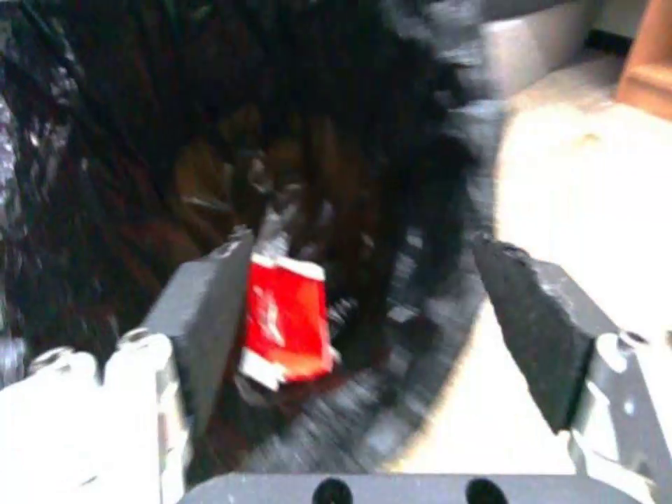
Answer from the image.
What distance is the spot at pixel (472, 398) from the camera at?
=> 41.3cm.
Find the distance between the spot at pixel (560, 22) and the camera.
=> 97.3cm.
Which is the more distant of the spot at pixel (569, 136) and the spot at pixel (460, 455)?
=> The spot at pixel (569, 136).
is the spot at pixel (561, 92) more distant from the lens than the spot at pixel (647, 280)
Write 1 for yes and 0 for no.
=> 1
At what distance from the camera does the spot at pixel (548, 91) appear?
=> 102.3cm.
